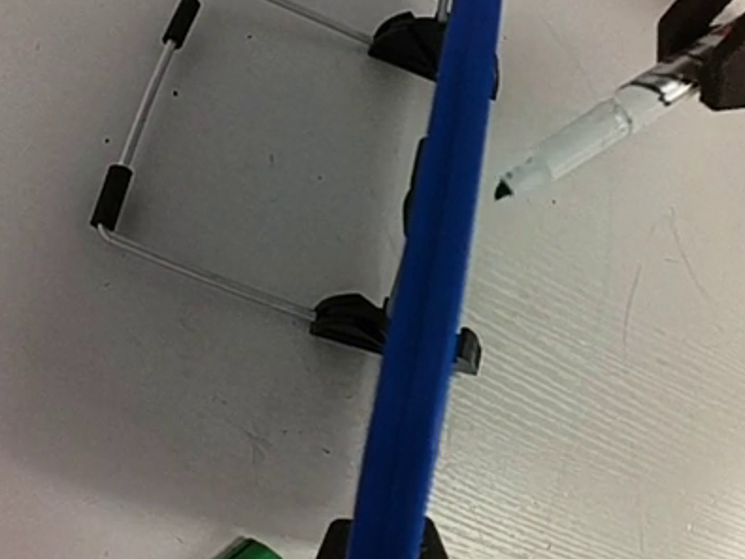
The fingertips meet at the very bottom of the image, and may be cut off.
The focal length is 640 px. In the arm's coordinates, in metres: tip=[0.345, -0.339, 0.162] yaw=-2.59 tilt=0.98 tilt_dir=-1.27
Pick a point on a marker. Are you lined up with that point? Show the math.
Marker: at (640, 101)
Going straight down, the gripper lands at: (252, 528)
Gap right in the picture ≈ 0.049 m
Gap up in the picture ≈ 0.083 m
Picture right, in the arm's axes = (cos(yaw), sin(yaw)) = (cos(-2.59), sin(-2.59)) = (-0.852, -0.524)
Picture up, in the arm's axes = (-sin(yaw), cos(yaw)) = (0.524, -0.852)
Move = gap right × picture right + gap up × picture up = 0.049 × (-0.852, -0.524) + 0.083 × (0.524, -0.852) = (0.002, -0.096) m
Target = tip + move = (0.345, -0.339) + (0.002, -0.096) = (0.347, -0.435) m
Length of the move = √(0.002² + (-0.096)²) = 0.096 m
Lined up (within 0.02 m)? 0.096 ≥ 0.02, so no
